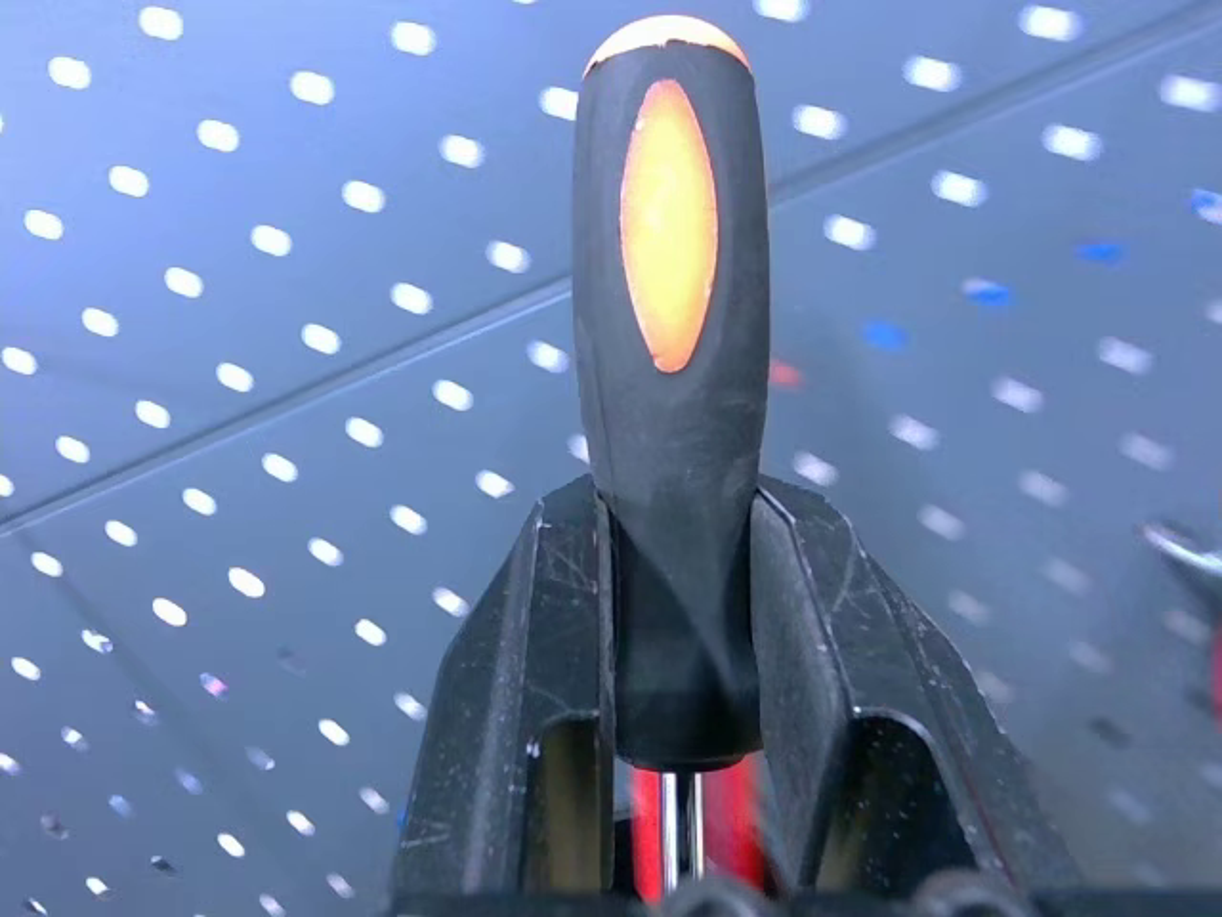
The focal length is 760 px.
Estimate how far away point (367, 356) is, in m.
0.195
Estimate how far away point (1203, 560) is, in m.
0.183
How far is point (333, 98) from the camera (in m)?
0.179
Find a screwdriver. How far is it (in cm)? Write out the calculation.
Position in the image: (669, 153)
Endpoints: (589, 452), (758, 452)
Size in the image = 758 - 589 = 169 px
Physical size ≈ 2.0 cm
Depth = focal length * physical size / size in the image = 760 * 2.0 / 169 = 9.0 cm
